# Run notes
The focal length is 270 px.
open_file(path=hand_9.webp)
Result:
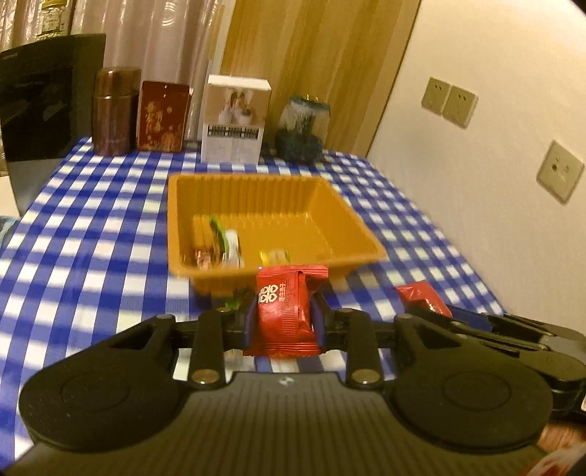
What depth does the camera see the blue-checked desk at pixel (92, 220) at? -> ~34.8 cm
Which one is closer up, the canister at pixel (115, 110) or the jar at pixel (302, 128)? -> the canister
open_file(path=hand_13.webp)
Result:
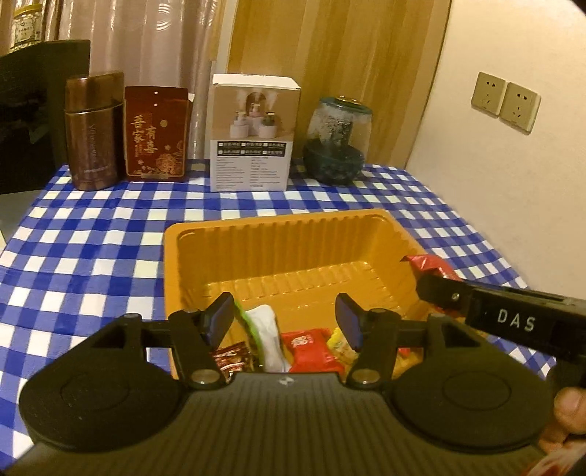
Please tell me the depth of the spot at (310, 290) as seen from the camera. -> ~30.6 cm
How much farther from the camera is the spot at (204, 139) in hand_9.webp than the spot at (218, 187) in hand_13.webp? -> 10.1 cm
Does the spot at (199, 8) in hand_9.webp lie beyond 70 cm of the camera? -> yes
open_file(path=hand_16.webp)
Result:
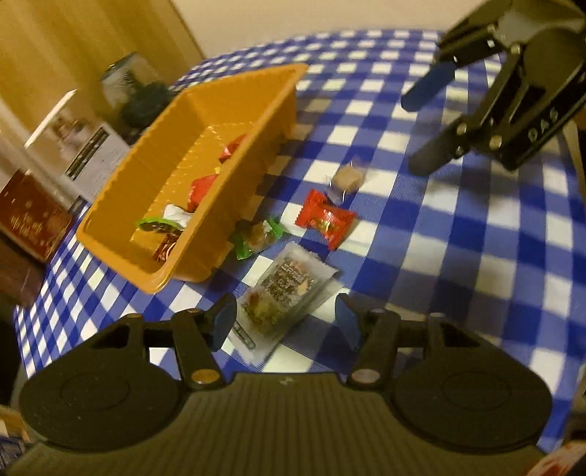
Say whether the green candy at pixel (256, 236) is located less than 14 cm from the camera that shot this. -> no
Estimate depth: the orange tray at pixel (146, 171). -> ~32.6 cm
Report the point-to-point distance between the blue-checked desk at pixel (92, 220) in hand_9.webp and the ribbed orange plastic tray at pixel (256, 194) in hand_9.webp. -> ~27.8 cm
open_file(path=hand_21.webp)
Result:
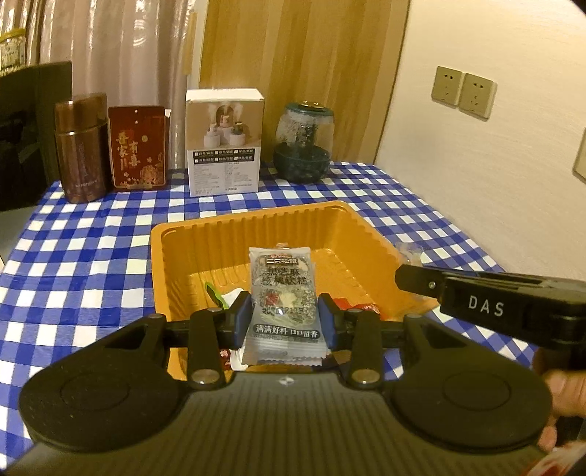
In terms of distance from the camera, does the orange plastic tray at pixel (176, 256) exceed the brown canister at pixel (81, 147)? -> no
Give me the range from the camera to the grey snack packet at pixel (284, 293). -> ~15.1 cm
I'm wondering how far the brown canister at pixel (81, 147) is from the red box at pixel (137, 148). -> ~11.1 cm
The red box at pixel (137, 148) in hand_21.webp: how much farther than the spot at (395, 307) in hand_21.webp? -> ~12.5 cm
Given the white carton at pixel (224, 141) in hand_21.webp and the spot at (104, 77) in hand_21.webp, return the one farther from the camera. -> the spot at (104, 77) in hand_21.webp
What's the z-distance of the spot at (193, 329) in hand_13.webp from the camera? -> ~8.4 cm
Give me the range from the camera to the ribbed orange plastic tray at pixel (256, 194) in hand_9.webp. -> ~45.4 cm
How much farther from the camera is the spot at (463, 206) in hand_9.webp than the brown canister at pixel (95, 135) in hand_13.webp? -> 19.2 cm
